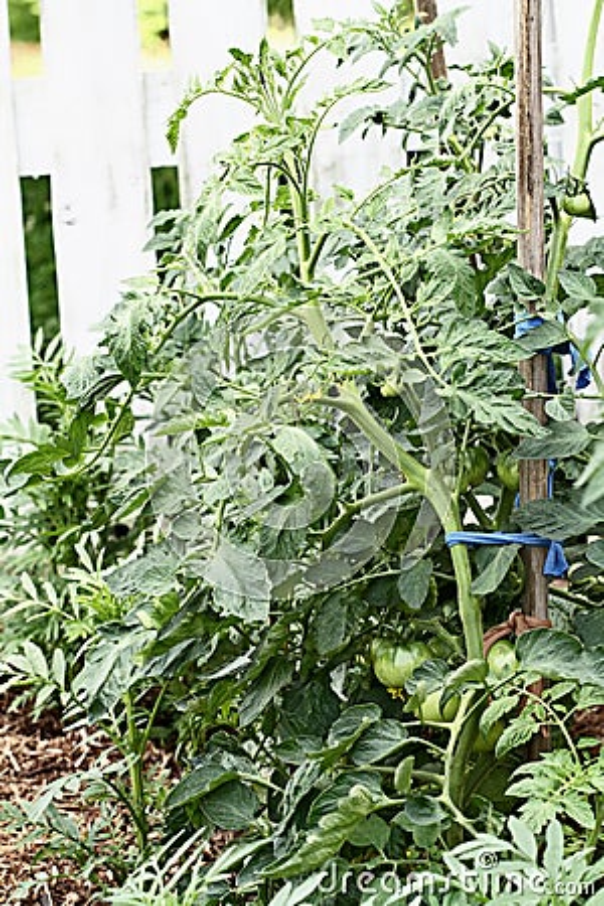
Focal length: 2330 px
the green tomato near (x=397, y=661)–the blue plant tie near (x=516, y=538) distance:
0.18 m
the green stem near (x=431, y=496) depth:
2.42 m
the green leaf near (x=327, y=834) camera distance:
2.26 m
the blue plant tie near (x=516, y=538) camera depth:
2.41 m
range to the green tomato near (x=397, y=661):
2.45 m
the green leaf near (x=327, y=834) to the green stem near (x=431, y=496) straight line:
0.38 m
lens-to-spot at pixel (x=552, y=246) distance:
2.46 m
